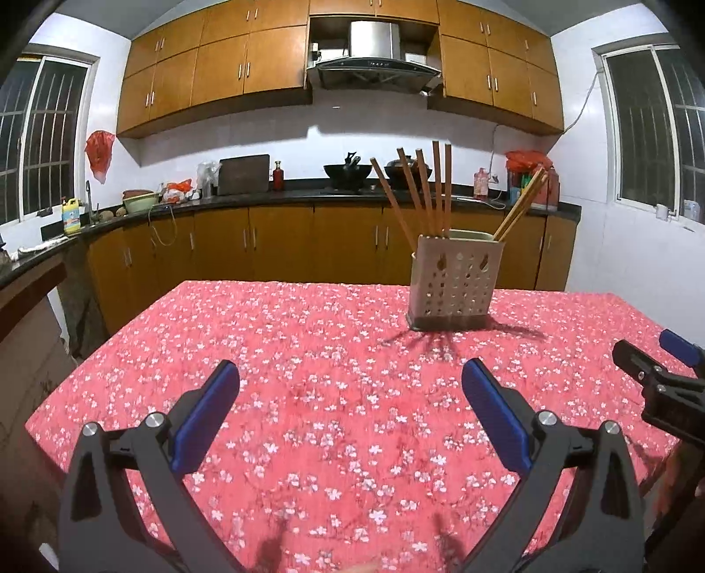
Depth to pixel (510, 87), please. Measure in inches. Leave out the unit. 52.0
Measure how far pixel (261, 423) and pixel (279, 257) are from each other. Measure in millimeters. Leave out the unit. 1388
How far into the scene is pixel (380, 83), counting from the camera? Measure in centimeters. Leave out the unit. 151.4
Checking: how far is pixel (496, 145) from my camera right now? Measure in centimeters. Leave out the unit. 182.4
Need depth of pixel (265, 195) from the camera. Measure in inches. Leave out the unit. 60.0
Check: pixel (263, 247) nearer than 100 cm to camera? No
